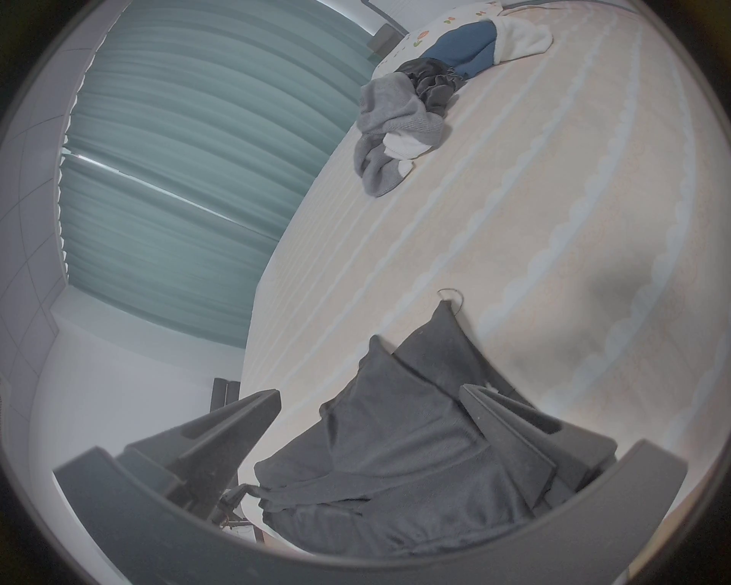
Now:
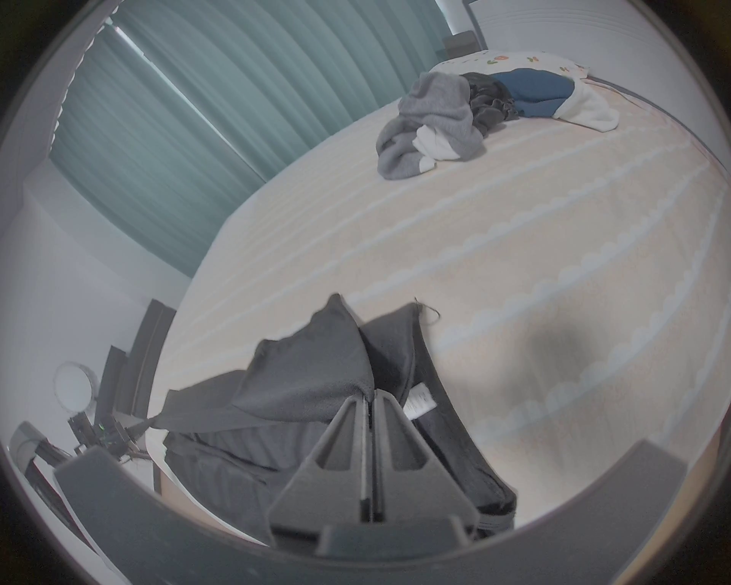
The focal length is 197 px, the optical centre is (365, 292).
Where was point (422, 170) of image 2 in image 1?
[403, 175]
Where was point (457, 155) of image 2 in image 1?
[428, 146]
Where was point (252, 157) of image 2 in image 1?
[257, 224]
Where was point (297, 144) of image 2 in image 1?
[291, 197]
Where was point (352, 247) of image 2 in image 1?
[371, 272]
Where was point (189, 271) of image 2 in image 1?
[240, 343]
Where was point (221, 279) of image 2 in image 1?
[269, 341]
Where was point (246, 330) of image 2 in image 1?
[305, 380]
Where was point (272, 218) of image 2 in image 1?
[295, 272]
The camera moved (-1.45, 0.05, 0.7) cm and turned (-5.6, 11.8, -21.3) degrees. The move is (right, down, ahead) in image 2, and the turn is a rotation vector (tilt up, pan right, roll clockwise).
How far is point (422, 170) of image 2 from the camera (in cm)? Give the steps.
In image 1: (403, 175)
Lens distortion: too large to triangulate
Depth by eye ≈ 28.0 cm
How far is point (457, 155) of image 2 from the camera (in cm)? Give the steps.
In image 1: (428, 146)
Lens distortion: too large to triangulate
Depth by eye ≈ 24.9 cm
